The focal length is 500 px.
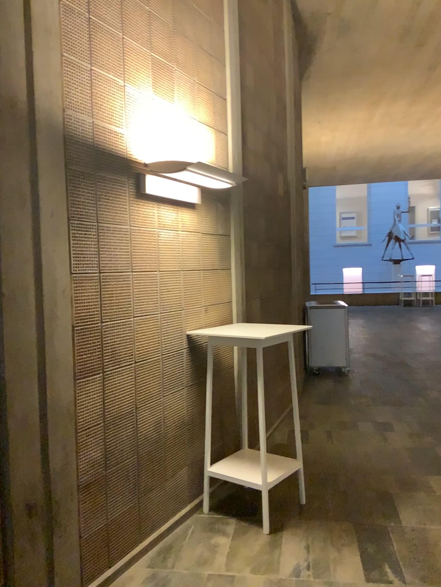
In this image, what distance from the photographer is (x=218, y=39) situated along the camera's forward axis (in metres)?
3.72

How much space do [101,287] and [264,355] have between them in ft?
3.88

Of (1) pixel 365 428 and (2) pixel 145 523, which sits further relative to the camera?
(1) pixel 365 428

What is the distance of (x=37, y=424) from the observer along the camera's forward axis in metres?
2.16

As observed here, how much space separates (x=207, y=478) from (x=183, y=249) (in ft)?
5.11

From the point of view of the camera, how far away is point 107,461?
2.58m

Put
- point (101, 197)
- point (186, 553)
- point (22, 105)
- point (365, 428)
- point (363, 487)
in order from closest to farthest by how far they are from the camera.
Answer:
point (22, 105), point (101, 197), point (186, 553), point (363, 487), point (365, 428)

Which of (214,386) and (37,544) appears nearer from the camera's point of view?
(37,544)

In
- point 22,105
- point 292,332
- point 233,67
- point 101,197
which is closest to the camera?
point 22,105

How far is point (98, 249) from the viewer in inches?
99.4

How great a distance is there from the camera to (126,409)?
2722 mm

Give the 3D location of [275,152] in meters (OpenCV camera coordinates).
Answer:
(0.53, -1.36, 4.82)

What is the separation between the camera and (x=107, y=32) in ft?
8.41

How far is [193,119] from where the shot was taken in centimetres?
336

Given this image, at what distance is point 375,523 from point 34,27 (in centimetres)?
320

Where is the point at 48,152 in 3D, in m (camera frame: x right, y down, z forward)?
(-0.76, -0.62, 2.20)

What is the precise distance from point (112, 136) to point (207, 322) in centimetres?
146

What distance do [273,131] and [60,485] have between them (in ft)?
12.2

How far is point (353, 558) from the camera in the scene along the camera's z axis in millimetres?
2700

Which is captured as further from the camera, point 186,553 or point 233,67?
point 233,67

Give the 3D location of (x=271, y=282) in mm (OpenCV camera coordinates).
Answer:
(463, -101, 4589)

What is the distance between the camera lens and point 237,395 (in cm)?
365

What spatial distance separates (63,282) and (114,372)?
0.61 meters
